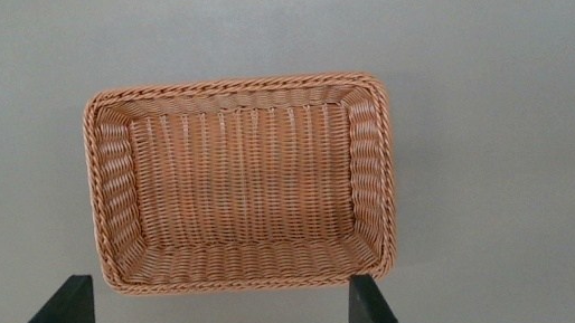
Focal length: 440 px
How far must the end effector move forward until its tips are level with the brown basket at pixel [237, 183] in mm?
Looks like 379 mm.
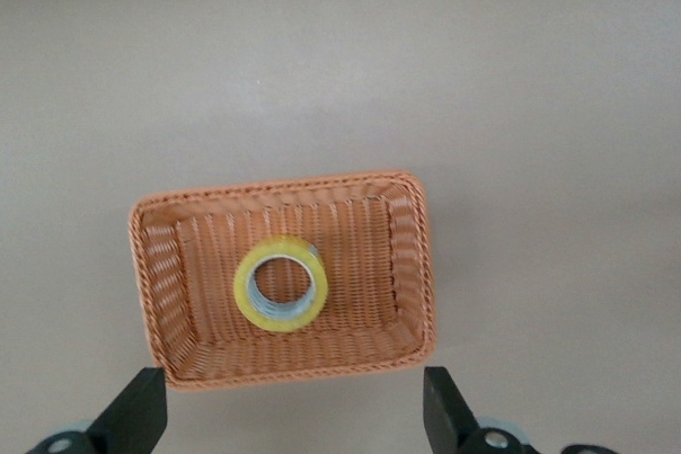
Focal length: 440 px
How far must the end effector move forward until its tips are level with the tape in mm?
Looks like 361 mm.
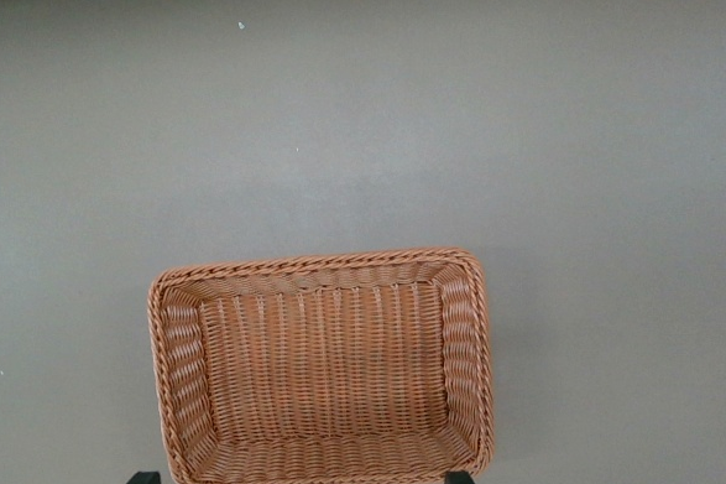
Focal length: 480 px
How far must the end effector move forward until its tips are level with the brown basket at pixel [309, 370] in mm?
Looks like 380 mm.
